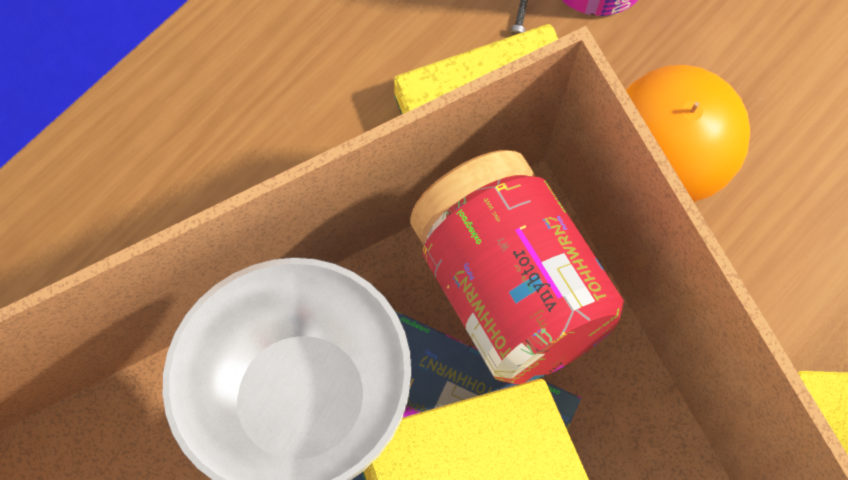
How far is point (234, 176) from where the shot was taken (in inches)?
27.95

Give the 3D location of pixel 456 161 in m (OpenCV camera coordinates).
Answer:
(0.017, -0.042, 0.627)

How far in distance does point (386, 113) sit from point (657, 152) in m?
0.230

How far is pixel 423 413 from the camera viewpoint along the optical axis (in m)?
0.558

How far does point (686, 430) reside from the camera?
668 mm

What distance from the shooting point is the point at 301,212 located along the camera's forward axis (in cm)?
57.8

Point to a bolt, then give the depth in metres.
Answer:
(519,19), 0.731 metres

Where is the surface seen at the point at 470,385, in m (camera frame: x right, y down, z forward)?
(0.024, 0.074, 0.600)

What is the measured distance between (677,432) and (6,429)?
0.379m

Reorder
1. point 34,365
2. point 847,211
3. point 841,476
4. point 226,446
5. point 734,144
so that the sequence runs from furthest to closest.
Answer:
point 847,211 > point 734,144 > point 34,365 > point 226,446 > point 841,476

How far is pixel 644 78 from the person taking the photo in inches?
26.30

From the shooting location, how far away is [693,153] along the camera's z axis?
0.644 m

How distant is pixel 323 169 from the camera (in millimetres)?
538

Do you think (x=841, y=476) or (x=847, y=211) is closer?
(x=841, y=476)

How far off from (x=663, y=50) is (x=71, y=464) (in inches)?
16.92

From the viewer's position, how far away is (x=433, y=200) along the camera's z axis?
56.0 centimetres

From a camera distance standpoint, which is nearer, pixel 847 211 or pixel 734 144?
pixel 734 144

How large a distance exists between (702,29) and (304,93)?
25.1cm
